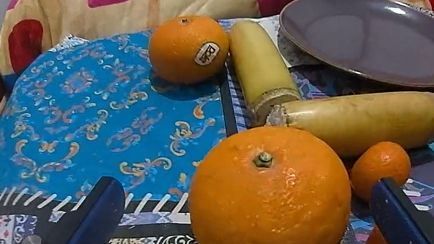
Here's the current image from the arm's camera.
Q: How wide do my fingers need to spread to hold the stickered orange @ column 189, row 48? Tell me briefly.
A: Best guess: 6.2 cm.
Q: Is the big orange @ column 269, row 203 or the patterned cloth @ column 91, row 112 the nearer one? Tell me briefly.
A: The big orange, it seems.
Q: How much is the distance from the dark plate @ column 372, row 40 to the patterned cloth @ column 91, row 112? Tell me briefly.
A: 26.6 cm or so.
